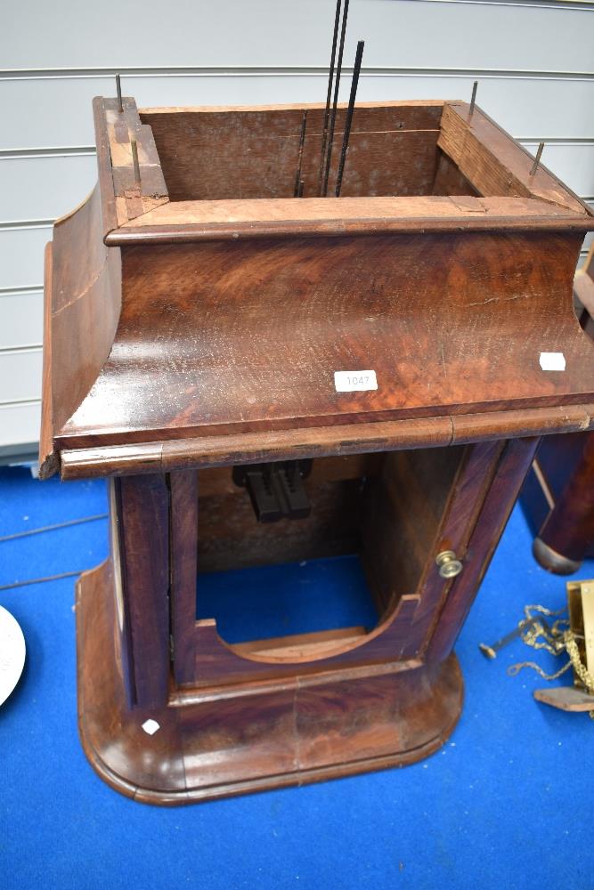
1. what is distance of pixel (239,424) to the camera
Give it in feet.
3.0 feet
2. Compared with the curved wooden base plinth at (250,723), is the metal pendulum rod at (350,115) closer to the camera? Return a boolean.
true
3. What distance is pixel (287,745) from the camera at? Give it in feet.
4.2 feet
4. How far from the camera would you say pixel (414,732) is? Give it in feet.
4.3 feet
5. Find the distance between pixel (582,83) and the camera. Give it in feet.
4.8 feet
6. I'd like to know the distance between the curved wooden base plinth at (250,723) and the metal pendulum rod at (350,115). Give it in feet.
2.3 feet
